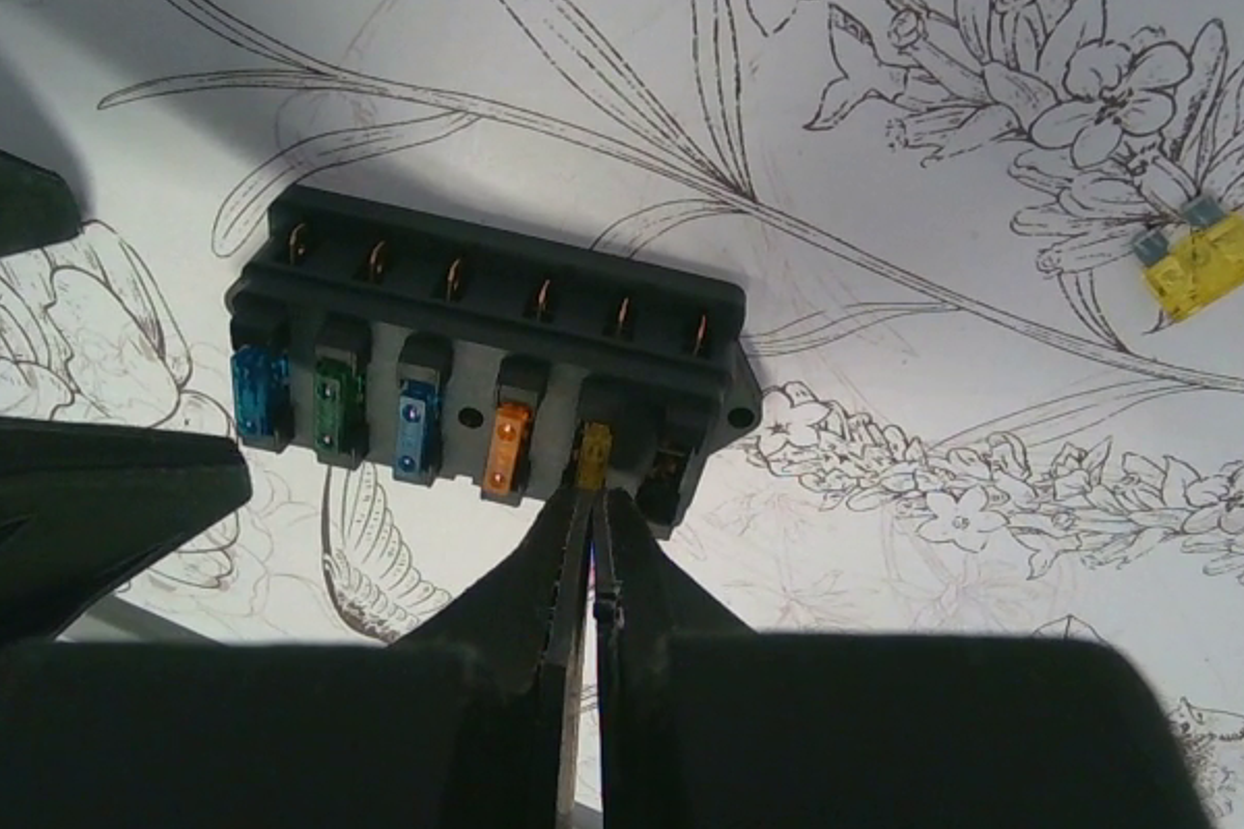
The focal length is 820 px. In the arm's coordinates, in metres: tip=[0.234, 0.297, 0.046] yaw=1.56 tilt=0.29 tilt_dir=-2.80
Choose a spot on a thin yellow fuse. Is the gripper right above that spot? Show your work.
Thin yellow fuse: pixel (598, 438)
Where the gripper would land: (578, 465)
Error right in the picture ≈ 0.004 m
Error up in the picture ≈ 0.009 m
Picture right, in the arm's axes = (cos(yaw), sin(yaw)) = (cos(1.56), sin(1.56)) = (0.011, 1.000)
Picture up, in the arm's axes = (-sin(yaw), cos(yaw)) = (-1.000, 0.011)
Move = error right * picture right + error up * picture up = 0.004 * (0.011, 1.000) + 0.009 * (-1.000, 0.011) = (-0.009, 0.004) m
Target = tip + move = (0.234, 0.297) + (-0.009, 0.004) = (0.225, 0.301) m
Length of the move = sqrt((-0.009)^2 + 0.004^2) = 0.010 m
Lined up (within 0.02 m)? 0.010 < 0.02, so yes
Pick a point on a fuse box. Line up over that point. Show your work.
Fuse box: pixel (421, 345)
Where the gripper would land: (578, 465)
Error right in the picture ≈ -0.027 m
Error up in the picture ≈ 0.027 m
Picture right, in the arm's axes = (cos(yaw), sin(yaw)) = (cos(1.56), sin(1.56)) = (0.011, 1.000)
Picture up, in the arm's axes = (-sin(yaw), cos(yaw)) = (-1.000, 0.011)
Move = error right * picture right + error up * picture up = -0.027 * (0.011, 1.000) + 0.027 * (-1.000, 0.011) = (-0.027, -0.027) m
Target = tip + move = (0.234, 0.297) + (-0.027, -0.027) = (0.207, 0.270) m
Length of the move = sqrt((-0.027)^2 + (-0.027)^2) = 0.038 m
Lined up already (within 0.02 m)? 0.038 >= 0.02, so no
